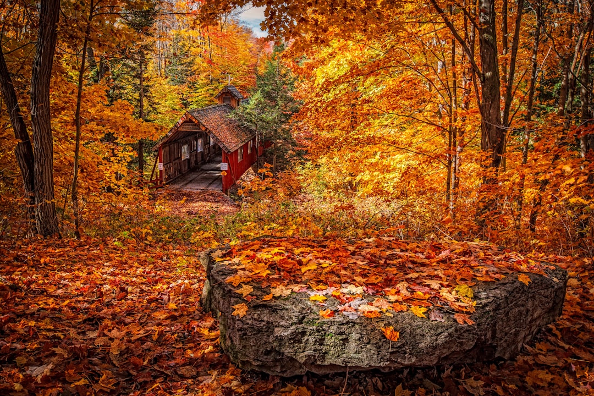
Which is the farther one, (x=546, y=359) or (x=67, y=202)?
(x=67, y=202)

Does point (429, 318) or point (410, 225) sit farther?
point (410, 225)

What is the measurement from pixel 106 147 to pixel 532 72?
44.1 feet

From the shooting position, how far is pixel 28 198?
6734mm

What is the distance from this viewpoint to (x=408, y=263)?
3.97 meters

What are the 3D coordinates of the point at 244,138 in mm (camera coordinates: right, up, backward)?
(-3613, 4105, -24641)

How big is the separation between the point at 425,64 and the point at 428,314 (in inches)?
268

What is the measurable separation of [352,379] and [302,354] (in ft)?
1.54

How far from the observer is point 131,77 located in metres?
20.1

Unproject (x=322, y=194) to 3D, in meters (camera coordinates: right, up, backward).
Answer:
(1.18, 0.16, -16.47)

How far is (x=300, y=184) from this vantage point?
14805 millimetres

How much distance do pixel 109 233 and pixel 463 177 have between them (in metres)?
8.47

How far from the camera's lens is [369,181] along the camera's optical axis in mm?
11031

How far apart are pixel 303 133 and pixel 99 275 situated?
18.8 meters

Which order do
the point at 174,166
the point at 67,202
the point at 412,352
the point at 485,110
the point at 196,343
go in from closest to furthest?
the point at 412,352
the point at 196,343
the point at 485,110
the point at 67,202
the point at 174,166

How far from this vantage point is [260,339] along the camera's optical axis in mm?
3000

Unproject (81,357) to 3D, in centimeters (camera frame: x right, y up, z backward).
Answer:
(-185, -137, -307)

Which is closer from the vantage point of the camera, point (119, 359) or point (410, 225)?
point (119, 359)

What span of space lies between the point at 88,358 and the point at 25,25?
7.60m

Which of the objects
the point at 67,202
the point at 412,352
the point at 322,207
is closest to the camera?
the point at 412,352

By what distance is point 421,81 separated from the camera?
30.7 ft

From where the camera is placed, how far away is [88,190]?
10.0 metres

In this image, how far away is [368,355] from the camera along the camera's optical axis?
2828 millimetres
